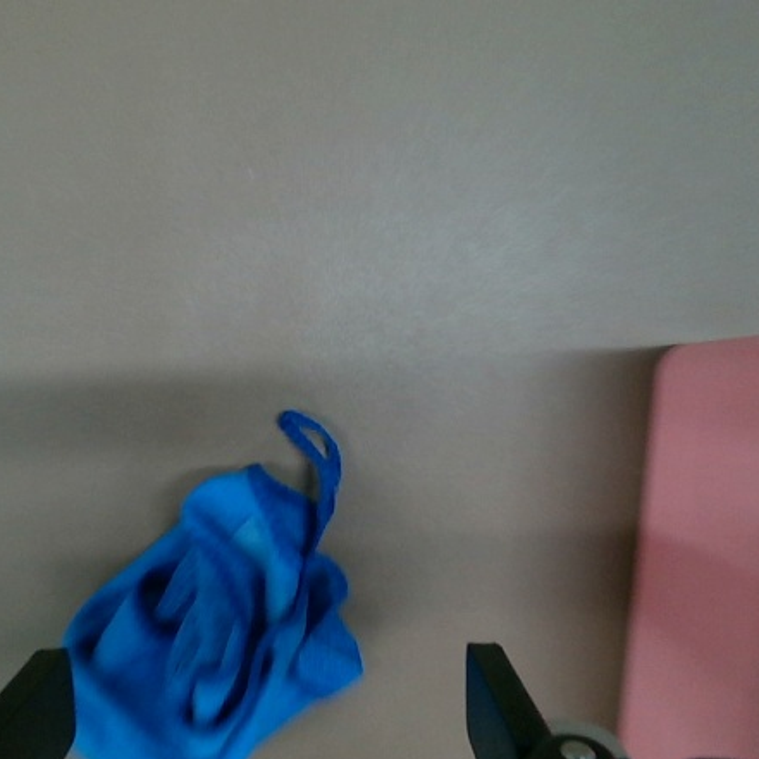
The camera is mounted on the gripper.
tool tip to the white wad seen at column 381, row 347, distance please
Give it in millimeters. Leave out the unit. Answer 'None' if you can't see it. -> None
